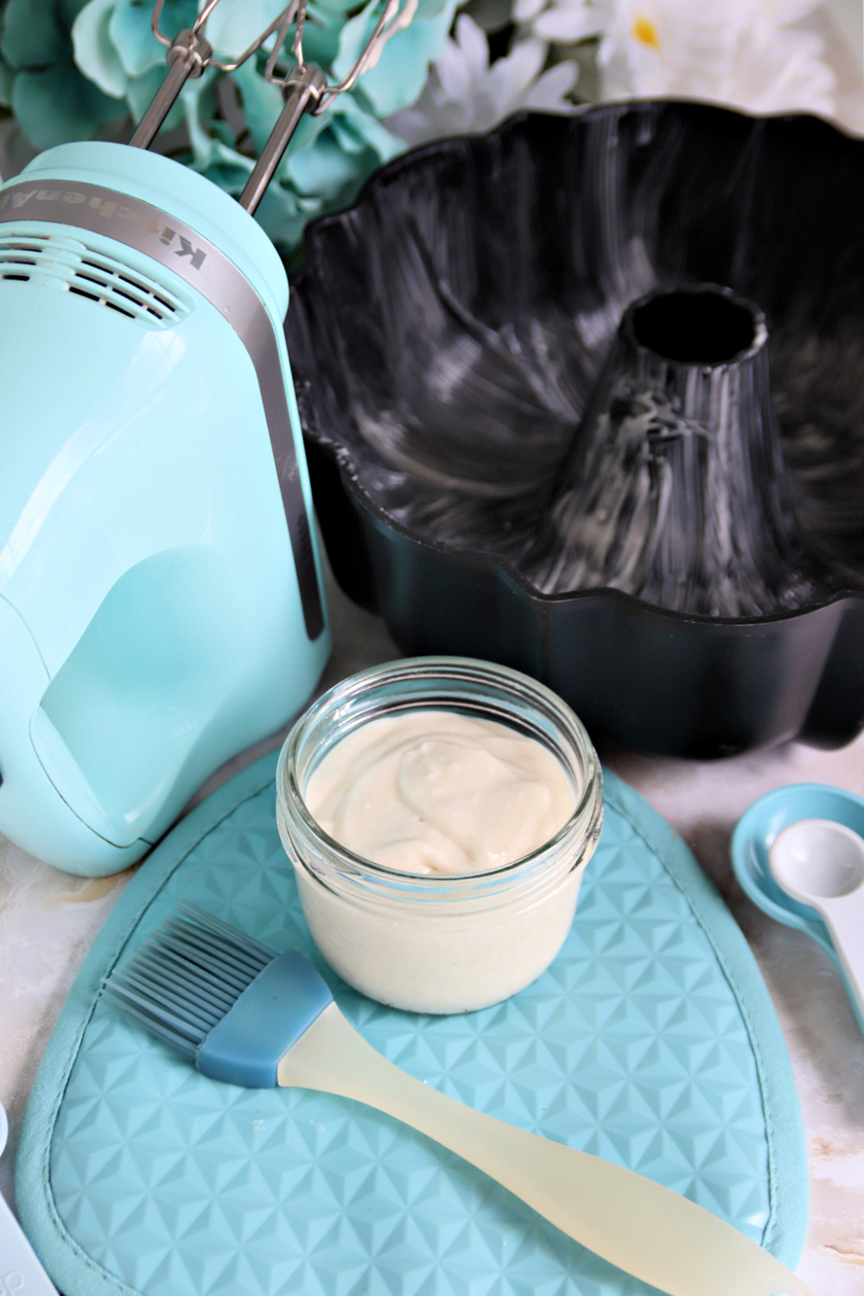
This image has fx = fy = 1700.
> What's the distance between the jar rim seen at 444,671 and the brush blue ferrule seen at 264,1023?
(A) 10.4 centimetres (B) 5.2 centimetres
(A)
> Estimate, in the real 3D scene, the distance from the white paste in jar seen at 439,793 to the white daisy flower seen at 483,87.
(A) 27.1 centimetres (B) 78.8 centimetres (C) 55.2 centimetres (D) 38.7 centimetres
(A)
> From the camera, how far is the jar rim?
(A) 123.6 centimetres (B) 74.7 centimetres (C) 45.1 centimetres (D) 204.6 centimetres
(C)
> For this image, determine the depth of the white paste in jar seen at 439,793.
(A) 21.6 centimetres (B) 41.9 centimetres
(B)
